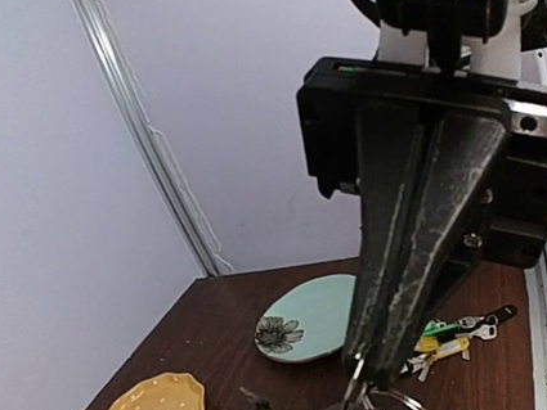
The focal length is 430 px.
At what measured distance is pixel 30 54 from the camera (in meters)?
0.72

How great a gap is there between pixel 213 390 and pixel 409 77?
584 mm

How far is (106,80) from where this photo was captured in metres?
0.88

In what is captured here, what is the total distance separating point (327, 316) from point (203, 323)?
270 mm

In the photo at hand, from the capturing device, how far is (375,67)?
0.14 m

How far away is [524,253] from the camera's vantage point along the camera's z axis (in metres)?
0.14

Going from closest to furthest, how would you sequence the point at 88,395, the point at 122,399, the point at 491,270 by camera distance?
the point at 491,270
the point at 122,399
the point at 88,395

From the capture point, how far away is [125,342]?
31.33 inches

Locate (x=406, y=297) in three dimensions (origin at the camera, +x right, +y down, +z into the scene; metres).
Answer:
(0.031, 0.022, 0.098)

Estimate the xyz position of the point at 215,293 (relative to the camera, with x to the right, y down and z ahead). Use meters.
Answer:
(-0.122, 0.184, 0.886)

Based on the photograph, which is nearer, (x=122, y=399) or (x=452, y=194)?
(x=452, y=194)

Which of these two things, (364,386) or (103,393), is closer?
(364,386)

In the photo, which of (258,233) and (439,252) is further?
(258,233)

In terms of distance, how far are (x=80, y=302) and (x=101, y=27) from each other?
57.2cm

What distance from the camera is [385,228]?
10.7 centimetres

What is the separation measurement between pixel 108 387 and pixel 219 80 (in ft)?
2.01

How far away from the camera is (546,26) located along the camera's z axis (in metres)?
0.20

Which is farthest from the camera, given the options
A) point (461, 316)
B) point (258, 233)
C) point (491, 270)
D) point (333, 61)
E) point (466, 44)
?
point (258, 233)

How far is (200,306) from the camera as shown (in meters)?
0.86

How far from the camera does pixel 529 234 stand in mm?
137

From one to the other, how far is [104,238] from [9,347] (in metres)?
0.29

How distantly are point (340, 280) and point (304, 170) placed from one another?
0.23m

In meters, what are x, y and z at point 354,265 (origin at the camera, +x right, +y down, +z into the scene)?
(0.146, 0.110, 0.769)
